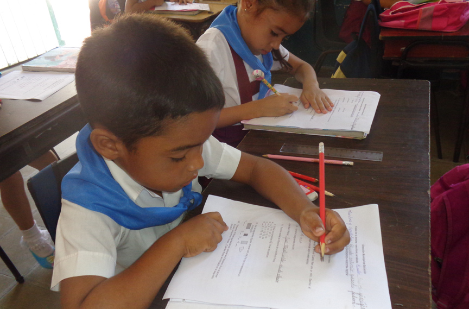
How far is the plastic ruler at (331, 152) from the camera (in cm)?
93.8
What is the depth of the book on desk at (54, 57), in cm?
167.5
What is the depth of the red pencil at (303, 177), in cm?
85.9
